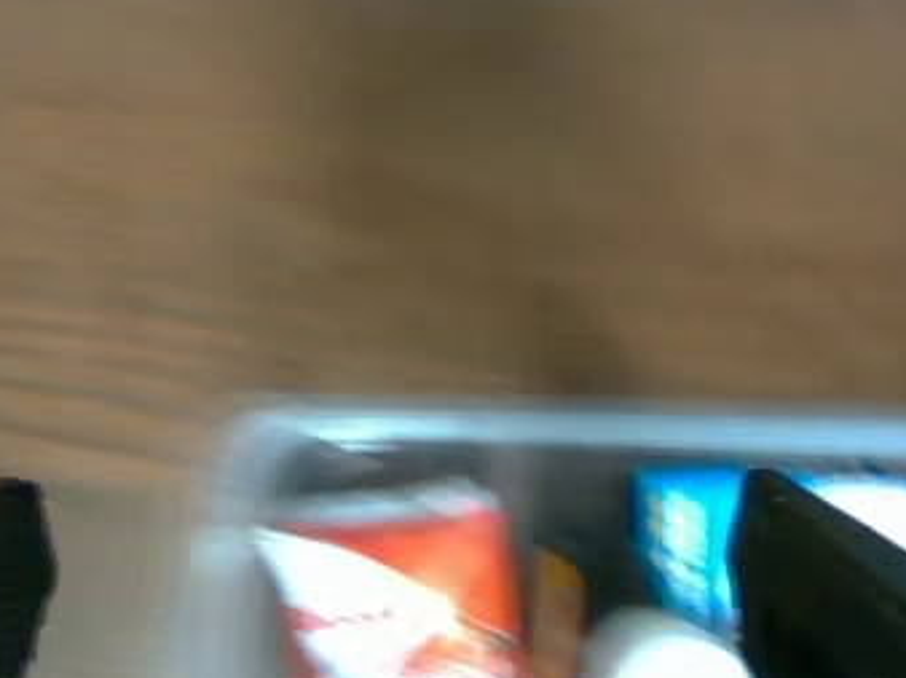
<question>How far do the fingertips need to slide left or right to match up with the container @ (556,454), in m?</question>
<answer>That's 0.066 m to the right.</answer>
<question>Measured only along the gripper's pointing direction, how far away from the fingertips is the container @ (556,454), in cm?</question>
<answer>Looks like 16.6 cm.</answer>
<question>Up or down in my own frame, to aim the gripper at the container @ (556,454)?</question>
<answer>Move the gripper down.</answer>
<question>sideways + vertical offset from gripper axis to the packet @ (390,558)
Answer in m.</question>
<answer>You'd move 0.007 m to the right and 0.131 m down.</answer>
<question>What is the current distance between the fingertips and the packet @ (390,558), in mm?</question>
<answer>That's about 174 mm.</answer>
